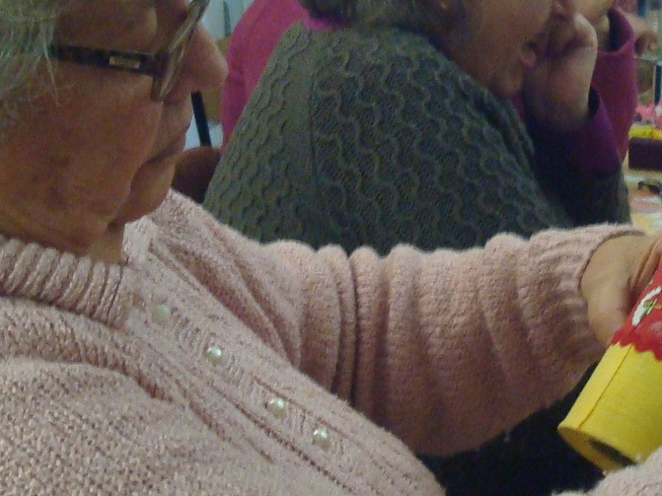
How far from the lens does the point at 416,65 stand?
4.96ft

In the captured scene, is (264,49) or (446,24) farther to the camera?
(264,49)

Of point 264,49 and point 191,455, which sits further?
point 264,49

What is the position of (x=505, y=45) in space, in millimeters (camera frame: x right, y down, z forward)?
(194, -225, 1714)

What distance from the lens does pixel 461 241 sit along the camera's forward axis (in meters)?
1.46

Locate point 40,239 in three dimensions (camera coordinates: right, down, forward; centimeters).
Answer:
(-16, 0, 84)

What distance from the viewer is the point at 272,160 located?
1.54 m

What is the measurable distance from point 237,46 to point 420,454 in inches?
47.3

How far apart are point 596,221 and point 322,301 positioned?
697 millimetres

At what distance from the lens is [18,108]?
79 cm

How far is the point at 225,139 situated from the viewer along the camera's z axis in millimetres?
1943

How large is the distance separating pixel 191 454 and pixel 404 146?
2.49 ft

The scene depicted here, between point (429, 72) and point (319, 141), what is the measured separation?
0.42 ft

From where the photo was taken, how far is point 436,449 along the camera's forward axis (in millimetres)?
1334

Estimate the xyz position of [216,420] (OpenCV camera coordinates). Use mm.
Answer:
(-66, 99, 904)

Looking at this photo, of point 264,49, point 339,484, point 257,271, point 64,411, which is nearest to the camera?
point 64,411

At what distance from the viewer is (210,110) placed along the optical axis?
3.49 m

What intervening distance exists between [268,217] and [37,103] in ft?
2.44

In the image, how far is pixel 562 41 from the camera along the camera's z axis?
1.92 metres

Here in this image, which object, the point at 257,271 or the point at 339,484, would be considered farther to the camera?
the point at 257,271

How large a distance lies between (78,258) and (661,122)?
6.48 feet

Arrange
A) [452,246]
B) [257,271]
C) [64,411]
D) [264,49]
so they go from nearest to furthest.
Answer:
[64,411], [257,271], [452,246], [264,49]

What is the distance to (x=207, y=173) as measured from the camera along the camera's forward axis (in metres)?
2.04
